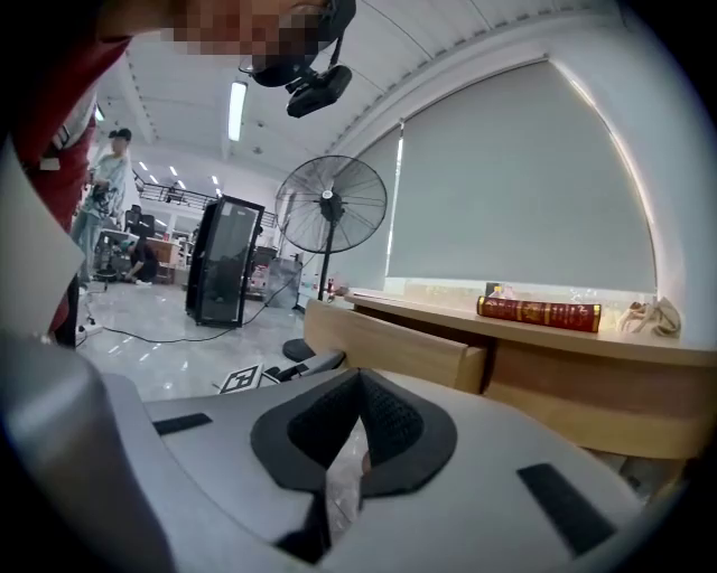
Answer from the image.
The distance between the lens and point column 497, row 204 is 77.4 centimeters.
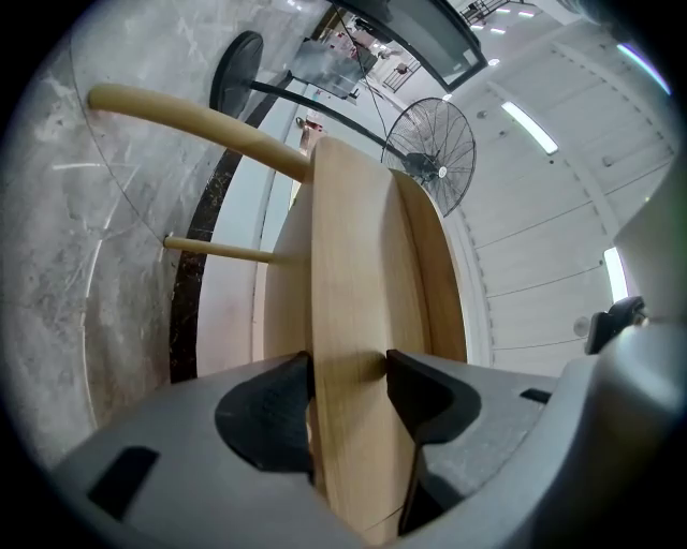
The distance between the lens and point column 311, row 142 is 118.0 centimeters.
